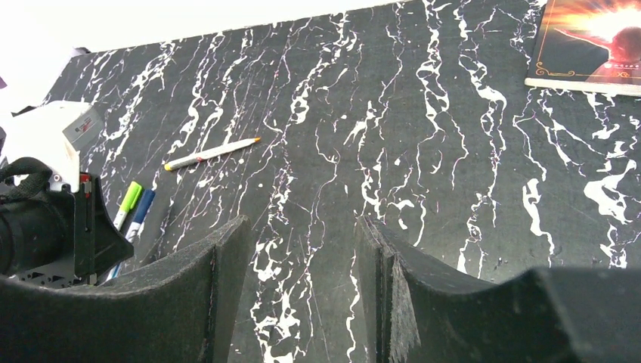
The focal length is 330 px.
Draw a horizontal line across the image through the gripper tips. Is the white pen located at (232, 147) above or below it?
The white pen located at (232, 147) appears above the gripper tips in the image.
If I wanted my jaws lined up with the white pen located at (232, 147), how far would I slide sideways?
Best guess: 9.9 cm left.
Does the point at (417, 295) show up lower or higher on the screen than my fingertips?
The point at (417, 295) is lower in the camera image.
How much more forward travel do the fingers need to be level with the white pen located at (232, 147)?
Something like 21.8 cm.
